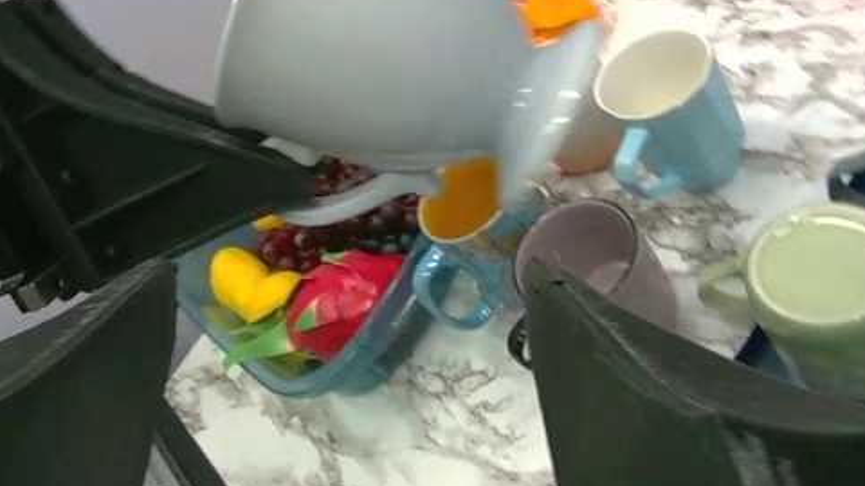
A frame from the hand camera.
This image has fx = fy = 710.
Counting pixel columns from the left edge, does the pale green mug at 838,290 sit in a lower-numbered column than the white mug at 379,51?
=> No
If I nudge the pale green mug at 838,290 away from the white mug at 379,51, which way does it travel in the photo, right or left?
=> Right
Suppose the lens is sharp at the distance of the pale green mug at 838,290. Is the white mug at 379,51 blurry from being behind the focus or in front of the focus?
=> In front of the focus
